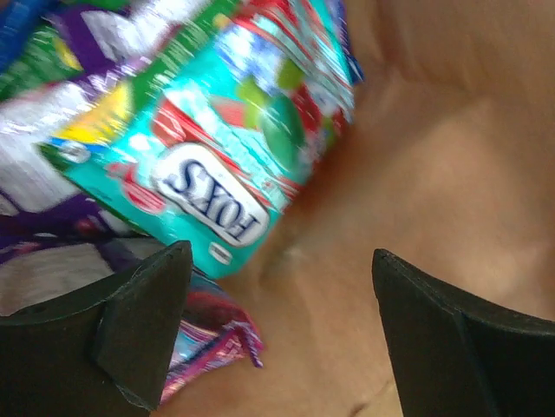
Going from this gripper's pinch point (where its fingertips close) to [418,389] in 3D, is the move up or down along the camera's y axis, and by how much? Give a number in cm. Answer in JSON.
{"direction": "down", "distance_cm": 3.3}

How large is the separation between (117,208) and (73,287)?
0.05m

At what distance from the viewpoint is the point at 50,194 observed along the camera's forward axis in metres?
0.18

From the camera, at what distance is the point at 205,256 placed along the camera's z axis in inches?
8.54

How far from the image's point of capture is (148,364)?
0.10 m

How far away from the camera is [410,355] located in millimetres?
104

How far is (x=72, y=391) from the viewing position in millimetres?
69

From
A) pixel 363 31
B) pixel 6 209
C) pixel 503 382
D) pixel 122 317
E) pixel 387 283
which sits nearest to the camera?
pixel 503 382

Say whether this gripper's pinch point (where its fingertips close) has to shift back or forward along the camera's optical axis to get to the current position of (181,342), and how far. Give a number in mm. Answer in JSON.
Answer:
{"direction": "forward", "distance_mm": 19}

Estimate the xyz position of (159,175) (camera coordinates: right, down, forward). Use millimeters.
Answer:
(-62, -18, 171)

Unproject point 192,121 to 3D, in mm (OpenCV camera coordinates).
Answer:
(-45, -44, 166)

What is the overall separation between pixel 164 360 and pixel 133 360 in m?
0.03

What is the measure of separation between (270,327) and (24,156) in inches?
7.14

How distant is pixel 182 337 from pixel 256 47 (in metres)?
0.15

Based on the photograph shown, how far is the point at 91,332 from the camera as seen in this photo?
0.241 feet

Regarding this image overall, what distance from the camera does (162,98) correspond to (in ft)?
0.52

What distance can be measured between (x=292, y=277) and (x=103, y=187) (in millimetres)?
142

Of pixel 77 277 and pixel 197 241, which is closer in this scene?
pixel 77 277

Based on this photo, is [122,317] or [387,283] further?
[387,283]

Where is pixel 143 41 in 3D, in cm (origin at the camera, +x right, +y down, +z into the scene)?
(-7.3, -9.0, 17.6)

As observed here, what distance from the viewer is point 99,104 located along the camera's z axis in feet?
0.52

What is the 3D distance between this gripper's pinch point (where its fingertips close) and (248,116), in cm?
7.8

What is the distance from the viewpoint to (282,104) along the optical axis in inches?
7.62

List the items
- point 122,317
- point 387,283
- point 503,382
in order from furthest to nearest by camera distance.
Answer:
point 387,283 > point 122,317 > point 503,382

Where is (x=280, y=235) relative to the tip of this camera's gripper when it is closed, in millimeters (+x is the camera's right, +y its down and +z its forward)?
(-1, 0, 116)

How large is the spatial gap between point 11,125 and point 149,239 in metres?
0.09
